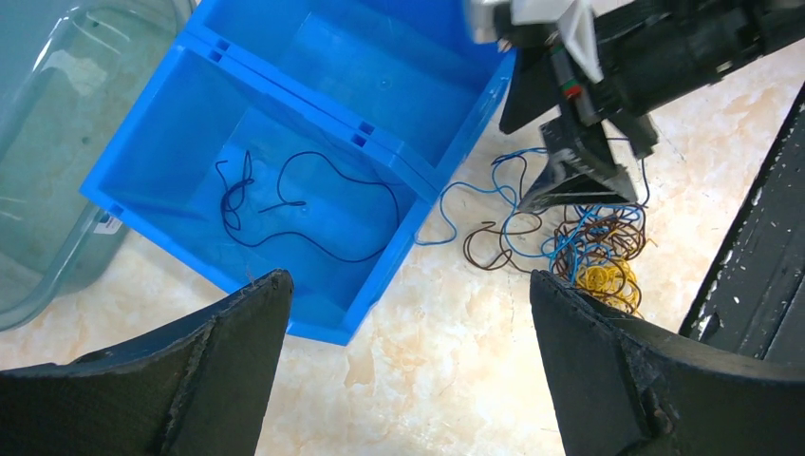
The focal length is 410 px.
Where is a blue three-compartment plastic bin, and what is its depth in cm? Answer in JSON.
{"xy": [294, 140], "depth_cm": 42.0}
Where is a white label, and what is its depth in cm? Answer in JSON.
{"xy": [104, 225], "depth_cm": 38.0}
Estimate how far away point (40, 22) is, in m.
0.43
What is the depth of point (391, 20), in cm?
42.2
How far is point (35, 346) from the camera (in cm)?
42.6
